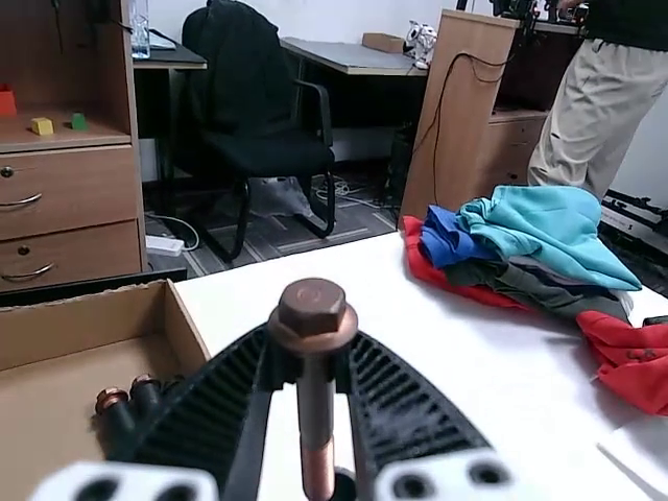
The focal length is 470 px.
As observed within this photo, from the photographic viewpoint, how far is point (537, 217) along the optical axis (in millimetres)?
530

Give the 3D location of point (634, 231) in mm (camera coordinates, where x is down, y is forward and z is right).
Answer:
(-87, 2137, 1351)

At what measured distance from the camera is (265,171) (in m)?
1.75

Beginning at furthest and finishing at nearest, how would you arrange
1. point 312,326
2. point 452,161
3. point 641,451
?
point 452,161 → point 641,451 → point 312,326

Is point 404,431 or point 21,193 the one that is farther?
point 21,193

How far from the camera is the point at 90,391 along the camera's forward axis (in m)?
0.34

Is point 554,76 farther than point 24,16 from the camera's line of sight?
Yes

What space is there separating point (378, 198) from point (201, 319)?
7.242 ft

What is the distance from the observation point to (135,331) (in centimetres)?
38.9

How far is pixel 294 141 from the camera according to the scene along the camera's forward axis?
192.9 centimetres

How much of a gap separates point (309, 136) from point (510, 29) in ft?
2.82

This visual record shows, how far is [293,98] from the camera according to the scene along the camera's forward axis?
204.5 cm

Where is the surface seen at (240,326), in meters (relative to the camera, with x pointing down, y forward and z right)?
(0.068, 0.424, -0.085)

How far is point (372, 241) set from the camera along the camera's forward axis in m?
0.59

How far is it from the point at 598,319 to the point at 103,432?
40.3cm

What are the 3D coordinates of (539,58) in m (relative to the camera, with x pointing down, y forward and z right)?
(-0.823, 2.033, 0.877)

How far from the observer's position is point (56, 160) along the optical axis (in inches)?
41.76

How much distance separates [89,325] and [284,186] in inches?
87.20

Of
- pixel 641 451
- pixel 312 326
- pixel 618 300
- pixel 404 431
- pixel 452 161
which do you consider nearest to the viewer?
pixel 404 431

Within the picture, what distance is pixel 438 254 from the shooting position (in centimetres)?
50.2

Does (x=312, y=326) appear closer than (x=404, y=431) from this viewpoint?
No

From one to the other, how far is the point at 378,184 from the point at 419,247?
88.49 inches

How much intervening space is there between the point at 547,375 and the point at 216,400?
388 mm
